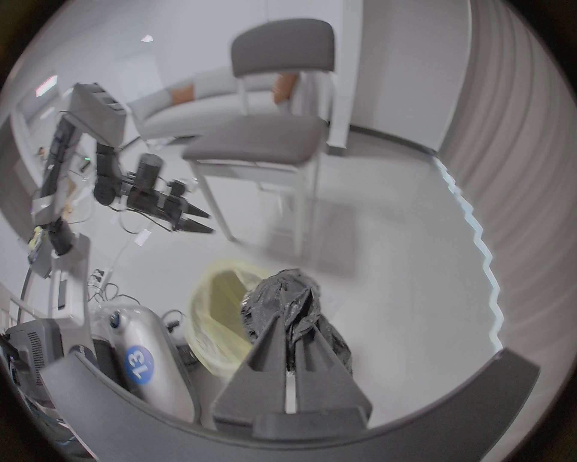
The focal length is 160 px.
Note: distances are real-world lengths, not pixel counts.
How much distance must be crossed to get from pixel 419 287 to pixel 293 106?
1286mm

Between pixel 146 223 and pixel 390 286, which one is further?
pixel 146 223

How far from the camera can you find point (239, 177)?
399 mm

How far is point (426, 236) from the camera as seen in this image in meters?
0.69

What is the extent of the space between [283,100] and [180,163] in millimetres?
1078

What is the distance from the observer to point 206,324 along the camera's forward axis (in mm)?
300

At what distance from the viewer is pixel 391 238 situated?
2.265 ft

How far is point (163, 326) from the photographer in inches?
12.43

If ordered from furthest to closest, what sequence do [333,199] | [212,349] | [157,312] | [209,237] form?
[333,199] > [209,237] > [157,312] > [212,349]

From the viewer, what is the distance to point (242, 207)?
2.767 feet

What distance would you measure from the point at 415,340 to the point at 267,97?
1642 millimetres

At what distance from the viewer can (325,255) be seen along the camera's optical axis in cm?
65.2

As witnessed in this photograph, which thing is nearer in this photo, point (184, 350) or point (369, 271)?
point (184, 350)

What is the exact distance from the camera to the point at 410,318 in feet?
1.52

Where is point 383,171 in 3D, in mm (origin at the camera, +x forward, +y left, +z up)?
(1048, -736, 465)

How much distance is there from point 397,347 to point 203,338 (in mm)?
626

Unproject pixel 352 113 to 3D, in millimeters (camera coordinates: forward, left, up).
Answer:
(1368, -700, 1280)

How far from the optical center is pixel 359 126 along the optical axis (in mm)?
1447

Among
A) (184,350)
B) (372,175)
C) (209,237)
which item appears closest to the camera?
(184,350)

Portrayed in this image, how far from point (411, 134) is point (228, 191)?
6.363 ft

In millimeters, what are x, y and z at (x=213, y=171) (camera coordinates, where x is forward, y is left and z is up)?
(404, 212, 172)

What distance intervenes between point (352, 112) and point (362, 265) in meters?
1.65

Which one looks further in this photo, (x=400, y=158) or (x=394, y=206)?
(x=400, y=158)
